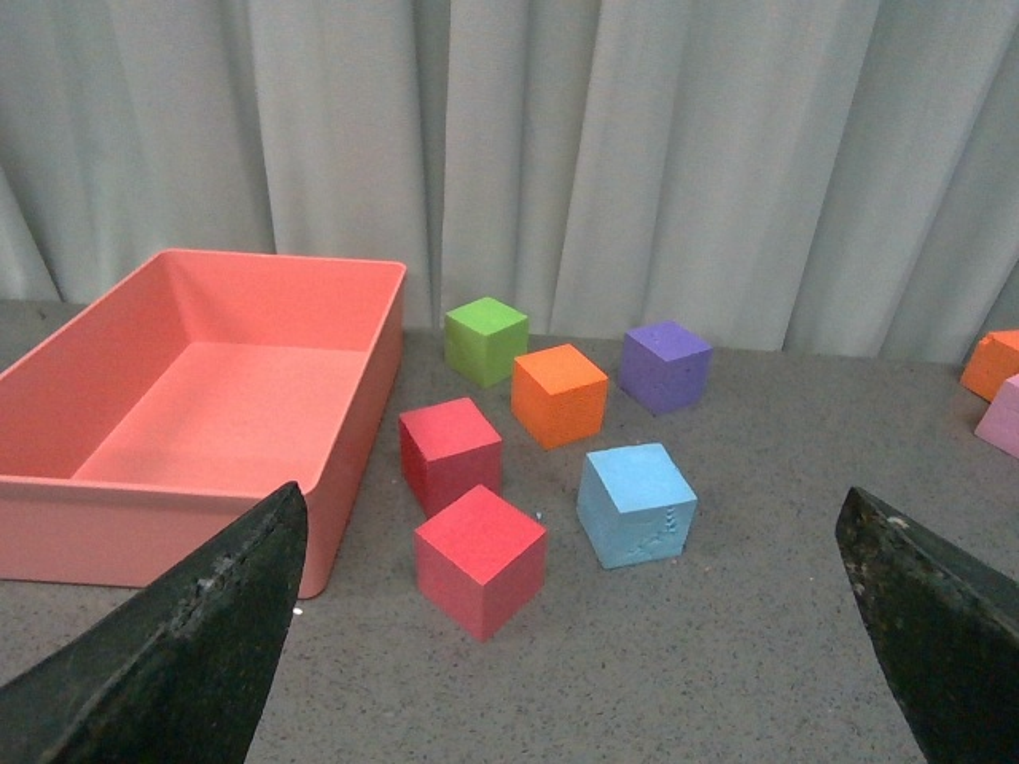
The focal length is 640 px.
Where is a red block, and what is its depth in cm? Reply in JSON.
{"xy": [480, 557], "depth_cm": 37.6}
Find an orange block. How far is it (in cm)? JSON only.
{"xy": [559, 397], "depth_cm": 52.7}
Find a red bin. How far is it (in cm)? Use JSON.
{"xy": [354, 462], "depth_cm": 46.7}
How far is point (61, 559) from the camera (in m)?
0.39
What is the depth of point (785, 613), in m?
0.42
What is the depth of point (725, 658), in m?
0.40
